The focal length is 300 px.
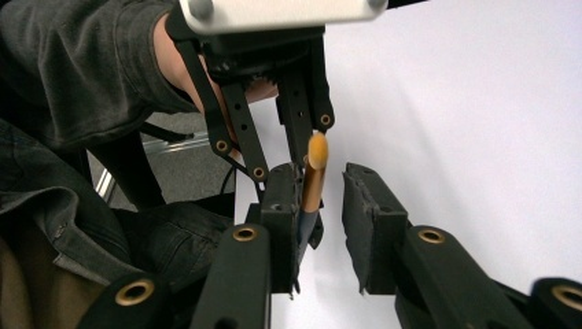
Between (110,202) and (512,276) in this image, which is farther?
(110,202)

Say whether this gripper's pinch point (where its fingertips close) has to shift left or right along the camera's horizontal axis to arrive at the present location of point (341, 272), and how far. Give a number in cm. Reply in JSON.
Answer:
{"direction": "right", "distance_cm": 3.0}

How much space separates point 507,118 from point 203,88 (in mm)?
292

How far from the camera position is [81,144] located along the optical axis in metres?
0.29

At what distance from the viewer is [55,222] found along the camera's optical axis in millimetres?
279

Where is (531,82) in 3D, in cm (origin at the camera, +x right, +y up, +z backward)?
(25.5, 8.6, -31.3)

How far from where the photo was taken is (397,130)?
309 mm

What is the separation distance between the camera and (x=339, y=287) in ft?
0.73

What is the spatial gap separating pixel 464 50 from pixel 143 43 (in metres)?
0.36

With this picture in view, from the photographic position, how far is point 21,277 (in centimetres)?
25.5

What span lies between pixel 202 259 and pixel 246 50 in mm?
274

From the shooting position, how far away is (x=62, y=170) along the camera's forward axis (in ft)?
0.98

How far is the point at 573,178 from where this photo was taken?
0.24 meters

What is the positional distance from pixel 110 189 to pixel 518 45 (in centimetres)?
130.7

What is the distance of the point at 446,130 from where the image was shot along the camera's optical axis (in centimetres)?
29.6

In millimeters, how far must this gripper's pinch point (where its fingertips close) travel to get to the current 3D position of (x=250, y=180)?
200

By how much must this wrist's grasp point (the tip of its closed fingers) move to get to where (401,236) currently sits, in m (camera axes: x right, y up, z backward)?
(0.020, -0.012, 0.036)

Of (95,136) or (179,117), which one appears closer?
(95,136)

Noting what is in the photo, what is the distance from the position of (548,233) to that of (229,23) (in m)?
0.26

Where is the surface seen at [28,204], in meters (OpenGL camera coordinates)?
(-0.252, -0.039, -0.284)

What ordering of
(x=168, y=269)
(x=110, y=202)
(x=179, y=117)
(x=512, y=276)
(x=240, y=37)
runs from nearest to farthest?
(x=240, y=37)
(x=512, y=276)
(x=168, y=269)
(x=110, y=202)
(x=179, y=117)

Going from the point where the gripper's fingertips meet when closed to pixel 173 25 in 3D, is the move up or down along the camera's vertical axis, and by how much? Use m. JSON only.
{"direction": "up", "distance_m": 0.075}

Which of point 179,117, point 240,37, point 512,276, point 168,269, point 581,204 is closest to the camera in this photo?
point 240,37

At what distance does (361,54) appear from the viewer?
407 mm

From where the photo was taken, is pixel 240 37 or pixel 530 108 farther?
pixel 530 108

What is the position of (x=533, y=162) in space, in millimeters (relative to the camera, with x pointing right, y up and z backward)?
(209, 2, -254)

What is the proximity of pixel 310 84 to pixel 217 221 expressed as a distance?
27.3cm
